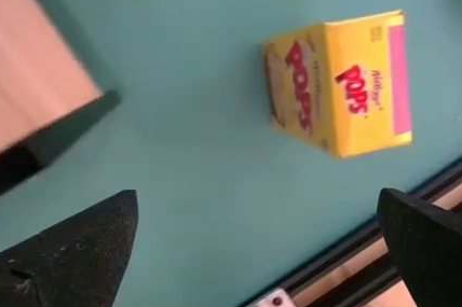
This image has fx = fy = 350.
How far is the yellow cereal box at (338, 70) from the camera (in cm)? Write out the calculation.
Physical size: about 6.7 cm
Edge pixels: (330, 22), (353, 155)
Size in the image = sqrt((353 - 330)^2 + (155 - 22)^2) = 135 px
Distance from the camera = focal length * physical size / size in the image = 350 * 6.7 / 135 = 17.4 cm
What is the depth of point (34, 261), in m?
0.064
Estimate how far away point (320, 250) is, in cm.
33.5
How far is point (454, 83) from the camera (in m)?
0.325
